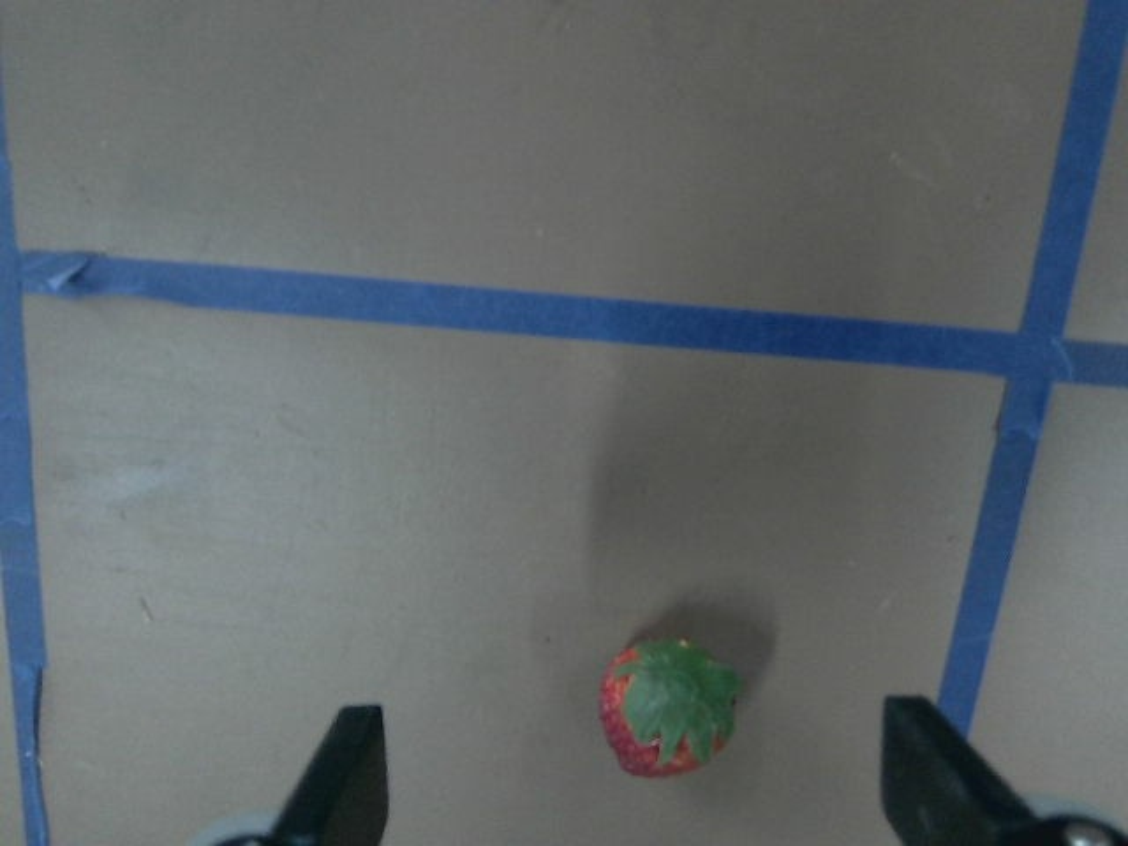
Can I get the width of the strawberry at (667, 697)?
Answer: 3.0 cm or so.
